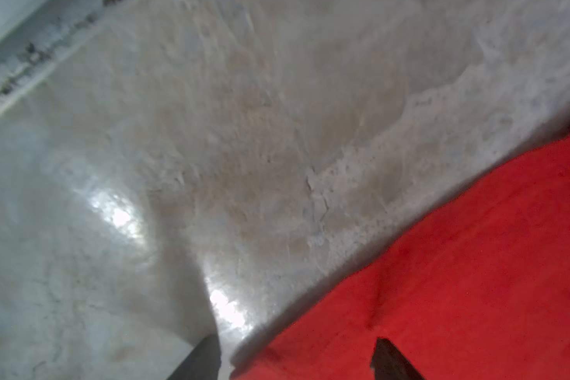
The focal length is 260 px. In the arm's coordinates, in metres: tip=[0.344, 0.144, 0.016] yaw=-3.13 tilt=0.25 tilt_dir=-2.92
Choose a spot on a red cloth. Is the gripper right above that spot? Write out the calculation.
Red cloth: at (484, 295)
Spot straight below the gripper: (293, 334)
Error right in the picture ≈ 0.085 m
Error up in the picture ≈ 0.001 m
Picture right, in the arm's axes = (cos(yaw), sin(yaw)) = (cos(-3.13), sin(-3.13)) = (-1.000, -0.012)
Picture up, in the arm's axes = (-sin(yaw), cos(yaw)) = (0.012, -1.000)
Move = error right · picture right + error up · picture up = 0.085 · (-1.000, -0.012) + 0.001 · (0.012, -1.000) = (-0.085, -0.002) m
New position = tip + move = (0.344, 0.144) + (-0.085, -0.002) = (0.259, 0.142) m
Length of the move = √((-0.085)² + (-0.002)²) = 0.085 m
Lined up (within 0.02 m)? 0.085 ≥ 0.02, so no
